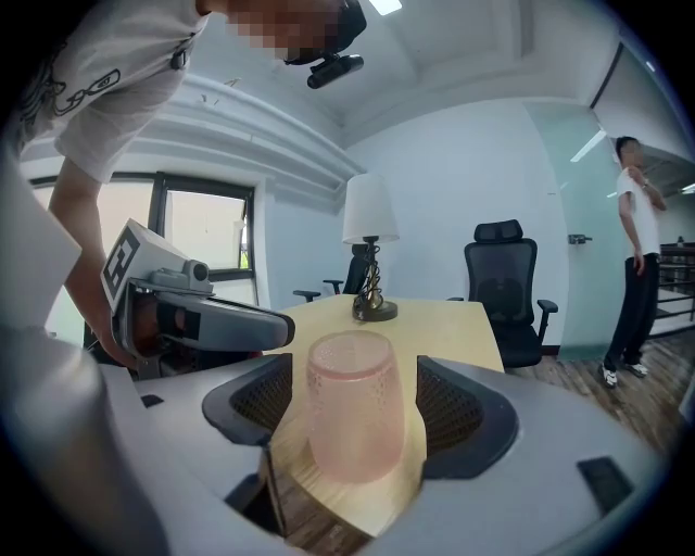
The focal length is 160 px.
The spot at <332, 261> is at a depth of 80.1 inches.
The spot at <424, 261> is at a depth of 58.3 inches.
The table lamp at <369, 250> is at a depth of 17.3 inches.
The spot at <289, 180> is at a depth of 60.8 inches.
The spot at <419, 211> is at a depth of 57.2 inches.
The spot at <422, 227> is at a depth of 57.2 inches.
